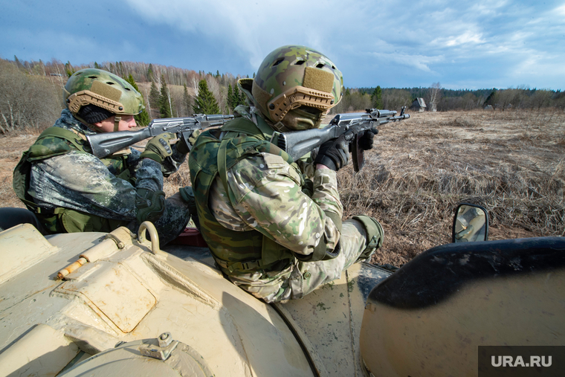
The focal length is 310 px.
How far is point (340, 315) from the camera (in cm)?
81.0
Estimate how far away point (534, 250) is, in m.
0.45
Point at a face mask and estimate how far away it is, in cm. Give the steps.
Location: (302, 119)
Edges: (281, 120), (324, 117)
Apparent size = sqrt((324 - 281)^2 + (120 - 117)^2) = 43 px
Actual size ≈ 14.0 cm
Distance from the camera = focal length * actual size / apparent size = 310 * 14.0 / 43 = 100.9 cm
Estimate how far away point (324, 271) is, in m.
0.88
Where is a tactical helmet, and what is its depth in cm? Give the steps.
Location: (296, 82)
Edges: (252, 88), (342, 75)
Apparent size = sqrt((342 - 252)^2 + (88 - 75)^2) = 91 px
Actual size ≈ 27.6 cm
Distance from the camera = focal length * actual size / apparent size = 310 * 27.6 / 91 = 94.0 cm
